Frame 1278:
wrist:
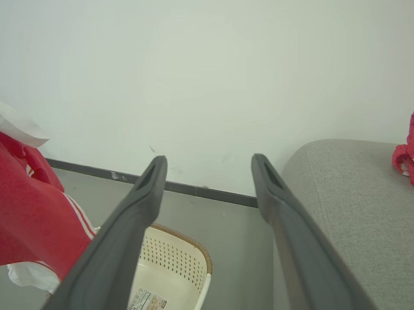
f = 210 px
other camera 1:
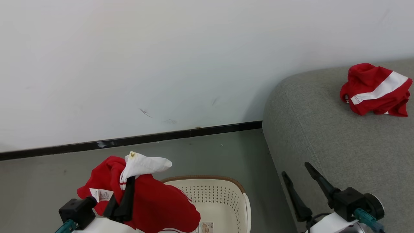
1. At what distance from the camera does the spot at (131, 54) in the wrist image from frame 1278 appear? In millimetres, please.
559
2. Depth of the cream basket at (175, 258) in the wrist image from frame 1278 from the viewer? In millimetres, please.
514
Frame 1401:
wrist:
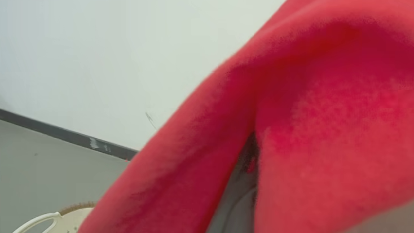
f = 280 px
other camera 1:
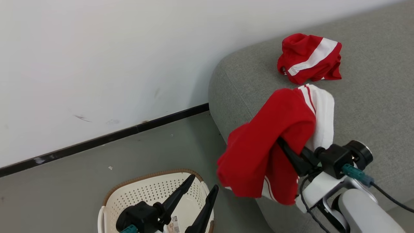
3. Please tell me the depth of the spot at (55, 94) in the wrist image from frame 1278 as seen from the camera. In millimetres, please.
706
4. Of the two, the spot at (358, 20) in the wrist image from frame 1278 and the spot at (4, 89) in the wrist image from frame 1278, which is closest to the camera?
spot at (358, 20) in the wrist image from frame 1278
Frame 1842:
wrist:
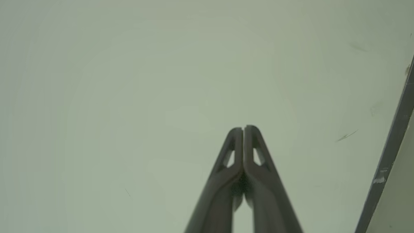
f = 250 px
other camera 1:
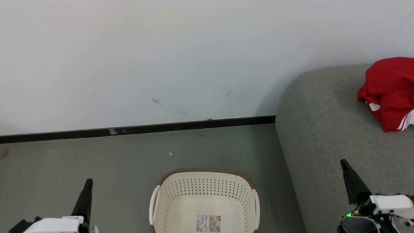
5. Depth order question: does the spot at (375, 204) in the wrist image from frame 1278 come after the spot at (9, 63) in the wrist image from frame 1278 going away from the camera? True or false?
false
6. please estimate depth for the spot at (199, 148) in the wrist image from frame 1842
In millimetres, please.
667
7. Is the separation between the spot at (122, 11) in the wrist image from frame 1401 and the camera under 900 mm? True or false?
true
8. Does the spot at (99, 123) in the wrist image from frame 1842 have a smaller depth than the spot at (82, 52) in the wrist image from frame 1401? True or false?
true
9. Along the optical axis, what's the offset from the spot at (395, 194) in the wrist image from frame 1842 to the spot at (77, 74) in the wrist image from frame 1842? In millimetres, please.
-164
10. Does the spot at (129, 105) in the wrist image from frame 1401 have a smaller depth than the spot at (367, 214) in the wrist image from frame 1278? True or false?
false
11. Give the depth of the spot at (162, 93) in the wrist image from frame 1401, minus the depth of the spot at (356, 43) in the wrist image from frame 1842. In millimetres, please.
195
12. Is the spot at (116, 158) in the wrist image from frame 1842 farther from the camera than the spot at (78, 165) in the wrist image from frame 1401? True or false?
false
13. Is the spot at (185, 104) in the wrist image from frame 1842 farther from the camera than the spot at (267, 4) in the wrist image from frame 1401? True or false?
true
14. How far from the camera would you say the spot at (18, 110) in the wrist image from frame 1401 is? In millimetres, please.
985
